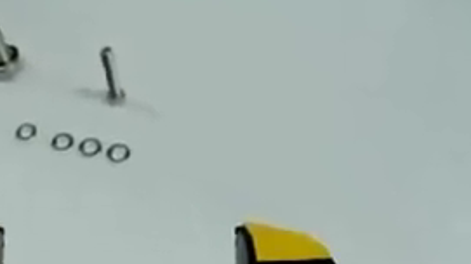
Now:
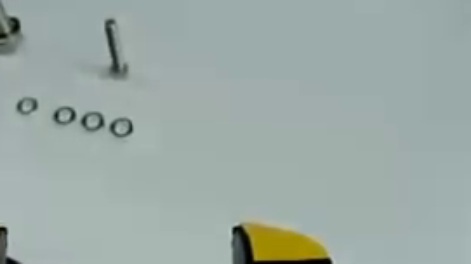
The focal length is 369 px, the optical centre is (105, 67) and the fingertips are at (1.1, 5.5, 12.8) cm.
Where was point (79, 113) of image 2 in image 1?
[76, 139]
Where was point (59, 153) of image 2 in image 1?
[58, 178]
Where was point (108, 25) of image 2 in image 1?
[104, 52]
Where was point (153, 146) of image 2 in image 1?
[150, 170]
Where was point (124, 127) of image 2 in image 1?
[121, 153]
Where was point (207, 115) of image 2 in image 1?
[203, 138]
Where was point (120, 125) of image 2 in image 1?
[117, 151]
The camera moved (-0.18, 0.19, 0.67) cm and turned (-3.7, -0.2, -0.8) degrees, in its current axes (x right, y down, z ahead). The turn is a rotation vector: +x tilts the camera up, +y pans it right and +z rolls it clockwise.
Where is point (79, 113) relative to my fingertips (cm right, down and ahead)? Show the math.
In image 1: (76, 139)
Lens distortion: small
With the camera's turn undone = (76, 139) rotated by (3.7, 0.2, 0.8) degrees = (77, 114)
Parallax in x = 77 - 79 = -2 px, too small to triangulate
Depth by eye ≈ 30.3 cm
Right of the camera = (x - centre x) × depth / focal length = (79 - 105) × 30.3 / 369 = -2.1 cm
Down from the camera = (y - centre y) × depth / focal length = (113 - 67) × 30.3 / 369 = 3.8 cm
From the fingertips = (right, down, depth) - fingertips = (-2.1, 3.8, 30.3) - (1.1, 5.5, 12.8) = (-3.2, -1.7, 17.5) cm
If I closed now, would that point be between the fingertips? no
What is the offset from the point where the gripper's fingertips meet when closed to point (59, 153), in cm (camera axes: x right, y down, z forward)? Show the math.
In image 1: (58, 178)
Lens distortion: small
With the camera's turn undone = (58, 178) rotated by (3.7, 0.2, 0.8) degrees = (59, 152)
Parallax in y = 152 - 153 = -1 px, too small to triangulate
Depth by eye ≈ 28.1 cm
Right of the camera ≈ -3.6 cm
Down from the camera ≈ 6.8 cm
From the fingertips = (right, down, depth) - fingertips = (-3.6, 6.8, 28.1) - (1.1, 5.5, 12.8) = (-4.7, 1.3, 15.3) cm
If I closed now, would that point be between the fingertips? no
